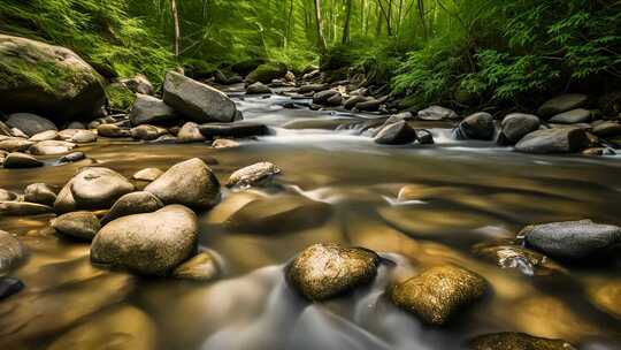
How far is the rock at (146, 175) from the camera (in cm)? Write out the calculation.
Edge pixels: (132, 174), (161, 174)
Physical size: about 27.2 cm
Size in the image = 161 - 132 = 29 px
Focal length: about 360 px
Depth = focal length * physical size / size in the image = 360 * 27.2 / 29 = 337.7 cm
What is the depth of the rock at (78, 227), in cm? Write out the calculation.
Edge pixels: (50, 225), (101, 225)
Physical size: about 30.9 cm
Size in the image = 101 - 50 = 51 px
Depth = focal length * physical size / size in the image = 360 * 30.9 / 51 = 218.1 cm
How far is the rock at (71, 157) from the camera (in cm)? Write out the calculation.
Edge pixels: (59, 160), (85, 154)
Physical size: about 31.5 cm
Size in the image = sqrt((85 - 59)^2 + (160 - 154)^2) = 27 px
Depth = focal length * physical size / size in the image = 360 * 31.5 / 27 = 420.0 cm
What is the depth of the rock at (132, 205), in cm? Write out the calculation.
Edge pixels: (100, 221), (163, 204)
Physical size: about 41.6 cm
Size in the image = sqrt((163 - 100)^2 + (221 - 204)^2) = 65 px
Depth = focal length * physical size / size in the image = 360 * 41.6 / 65 = 230.4 cm
